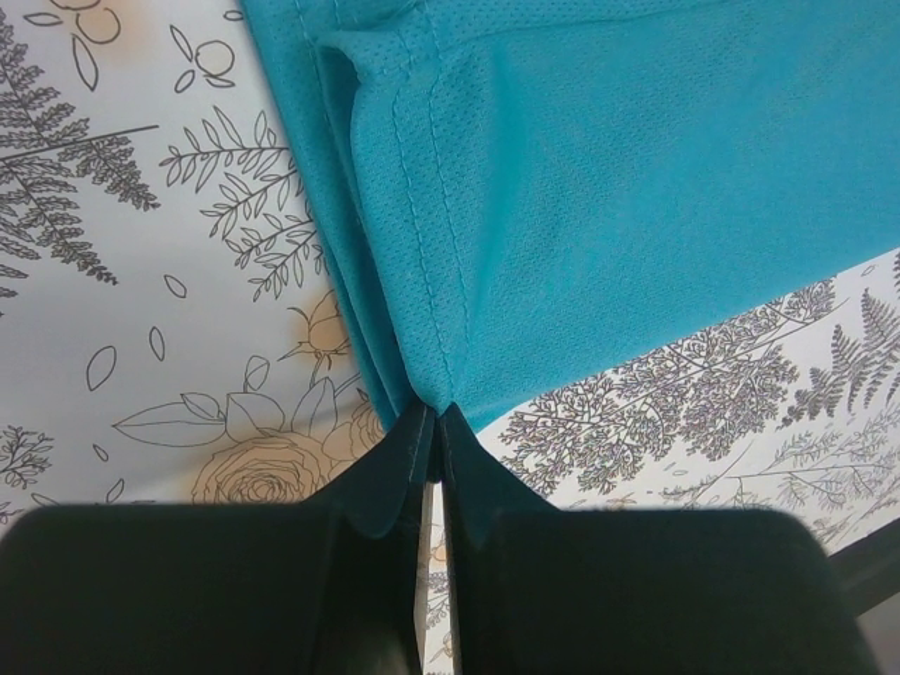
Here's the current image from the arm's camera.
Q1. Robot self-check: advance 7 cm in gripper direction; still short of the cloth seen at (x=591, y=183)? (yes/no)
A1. no

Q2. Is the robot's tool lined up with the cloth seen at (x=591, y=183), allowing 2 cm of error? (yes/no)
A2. no

